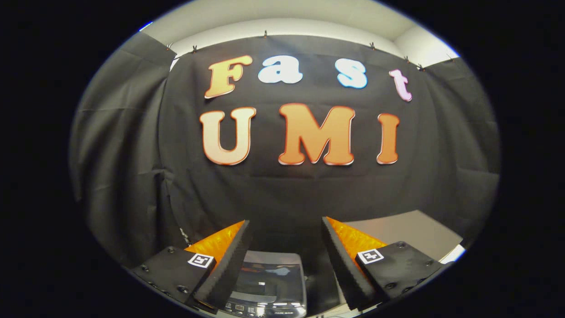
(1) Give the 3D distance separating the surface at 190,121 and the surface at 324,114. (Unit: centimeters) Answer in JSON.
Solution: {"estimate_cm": 74.5}
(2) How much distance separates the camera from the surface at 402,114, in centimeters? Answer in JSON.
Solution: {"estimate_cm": 62.6}
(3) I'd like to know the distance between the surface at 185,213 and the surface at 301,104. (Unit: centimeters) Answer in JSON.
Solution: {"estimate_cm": 102.8}
